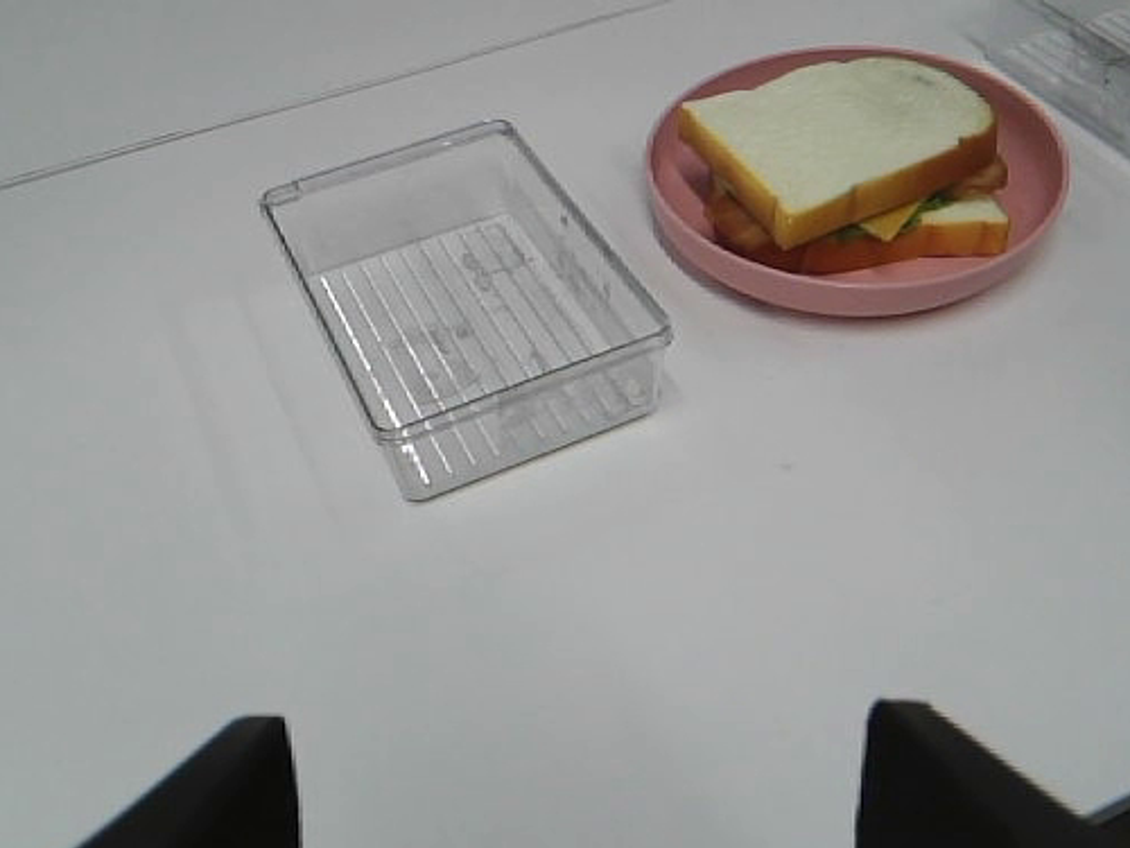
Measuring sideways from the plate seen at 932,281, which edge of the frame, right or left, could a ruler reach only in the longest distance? left
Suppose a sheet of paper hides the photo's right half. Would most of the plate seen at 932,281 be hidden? yes
